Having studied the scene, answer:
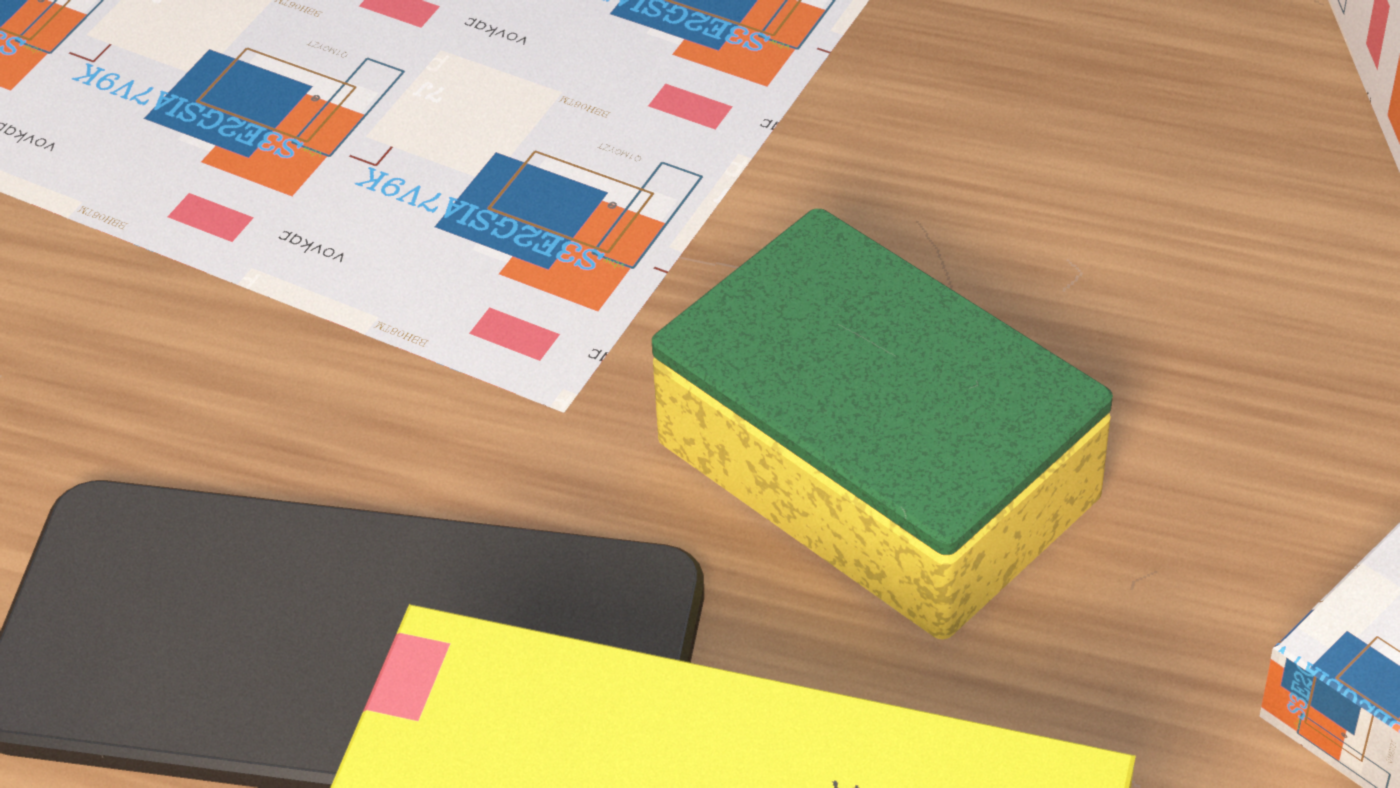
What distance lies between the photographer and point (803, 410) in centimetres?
61.1

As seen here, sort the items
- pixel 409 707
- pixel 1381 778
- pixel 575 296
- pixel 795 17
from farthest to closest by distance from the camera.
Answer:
pixel 795 17 > pixel 575 296 > pixel 1381 778 > pixel 409 707

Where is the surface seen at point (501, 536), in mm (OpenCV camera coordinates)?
(-44, 31, 627)

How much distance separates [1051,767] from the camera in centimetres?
50.4

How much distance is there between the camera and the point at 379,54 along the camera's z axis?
0.745 meters

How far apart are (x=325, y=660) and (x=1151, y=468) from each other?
19.0 centimetres

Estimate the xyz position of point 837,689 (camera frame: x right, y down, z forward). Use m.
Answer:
(0.029, 0.063, 0.607)

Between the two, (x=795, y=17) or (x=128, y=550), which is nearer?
(x=128, y=550)

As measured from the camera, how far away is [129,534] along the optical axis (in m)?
0.631

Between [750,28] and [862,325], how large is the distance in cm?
14.6

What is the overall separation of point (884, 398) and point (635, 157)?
0.132 m

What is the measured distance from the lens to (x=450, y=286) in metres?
0.688

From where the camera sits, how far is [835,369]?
61.8 cm

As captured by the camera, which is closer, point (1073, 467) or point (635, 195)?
point (1073, 467)

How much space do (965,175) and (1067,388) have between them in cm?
11.0

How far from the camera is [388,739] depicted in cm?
51.3

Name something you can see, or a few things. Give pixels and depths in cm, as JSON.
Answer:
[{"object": "sponge", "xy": [881, 419], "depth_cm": 60.8}]

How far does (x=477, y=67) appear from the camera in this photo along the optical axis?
0.740 meters
